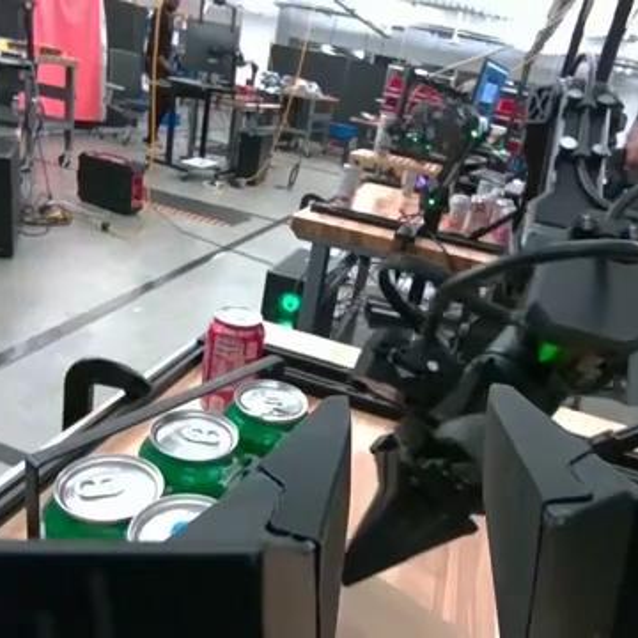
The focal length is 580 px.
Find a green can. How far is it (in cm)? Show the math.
Location: (110, 484)
Edge pixels: (52, 497), (160, 497)
Span in pixels = 160 − 52 = 108 px
Real span ≈ 5.2 cm
Depth = focal length × real span / span in pixels = 580 × 5.2 / 108 = 27.9 cm
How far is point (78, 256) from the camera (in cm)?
354.5
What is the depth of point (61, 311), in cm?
285.5
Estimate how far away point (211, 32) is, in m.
5.127
